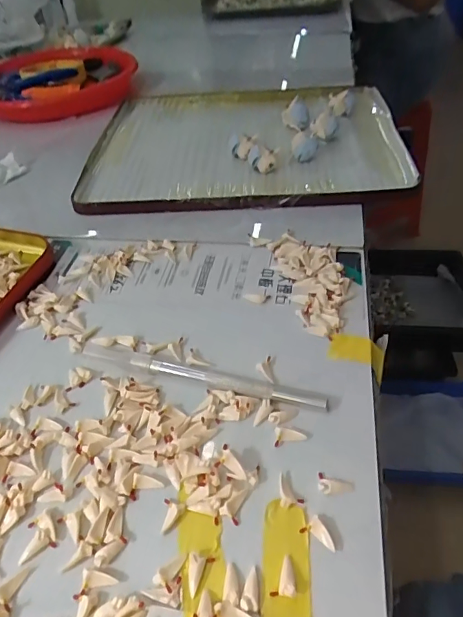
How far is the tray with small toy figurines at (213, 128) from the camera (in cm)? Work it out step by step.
Opposite edges: (73, 190), (420, 172)
Physical span ≈ 35.9 cm
Span in pixels = √((420 - 73)² + (190 - 172)²) = 347 px
Focal length ≈ 460 px
Distance = focal length · physical span / span in pixels = 460 · 35.9 / 347 = 47.6 cm
